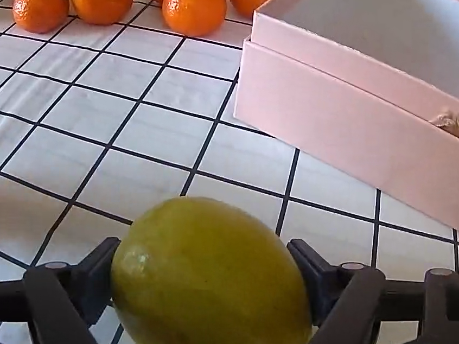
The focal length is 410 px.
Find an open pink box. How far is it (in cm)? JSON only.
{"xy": [388, 154], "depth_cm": 18.3}
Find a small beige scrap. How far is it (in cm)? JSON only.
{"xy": [453, 125], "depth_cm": 15.4}
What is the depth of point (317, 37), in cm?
17.2
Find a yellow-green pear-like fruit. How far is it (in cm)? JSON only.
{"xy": [209, 285], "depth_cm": 9.3}
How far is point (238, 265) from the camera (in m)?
0.10
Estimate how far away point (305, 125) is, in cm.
20.4
